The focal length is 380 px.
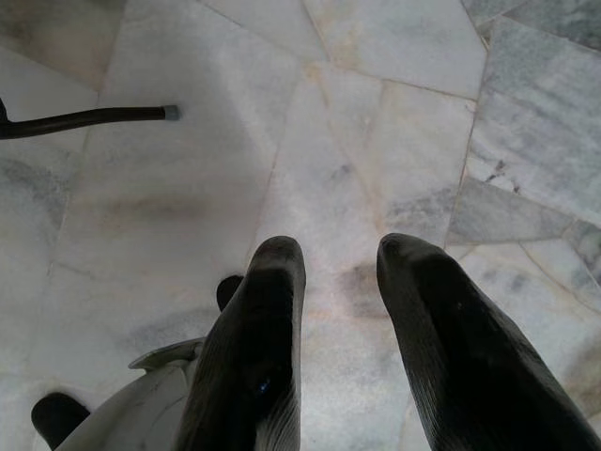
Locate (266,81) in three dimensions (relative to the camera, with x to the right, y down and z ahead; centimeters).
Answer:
(-6.2, -25.4, 68.4)

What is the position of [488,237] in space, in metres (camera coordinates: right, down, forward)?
(0.338, 0.028, 0.675)

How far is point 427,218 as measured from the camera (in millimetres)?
674

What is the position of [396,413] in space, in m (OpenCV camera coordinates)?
(0.164, 0.327, 0.641)

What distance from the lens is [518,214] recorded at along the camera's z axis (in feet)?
2.230

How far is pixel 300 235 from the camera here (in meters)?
0.664

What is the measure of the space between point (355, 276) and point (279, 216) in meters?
0.169

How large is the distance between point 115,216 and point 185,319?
0.713 ft

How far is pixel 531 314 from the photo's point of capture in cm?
66.7

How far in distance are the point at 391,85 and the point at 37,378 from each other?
0.800 meters

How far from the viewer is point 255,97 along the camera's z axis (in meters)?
0.681

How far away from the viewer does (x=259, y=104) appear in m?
0.680

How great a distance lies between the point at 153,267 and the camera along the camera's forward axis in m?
0.652

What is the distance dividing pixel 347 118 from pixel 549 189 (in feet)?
1.281

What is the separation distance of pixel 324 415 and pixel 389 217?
35.8cm

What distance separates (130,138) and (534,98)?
2.430 feet

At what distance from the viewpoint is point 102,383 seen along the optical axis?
63.7 cm

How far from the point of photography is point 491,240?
674 millimetres
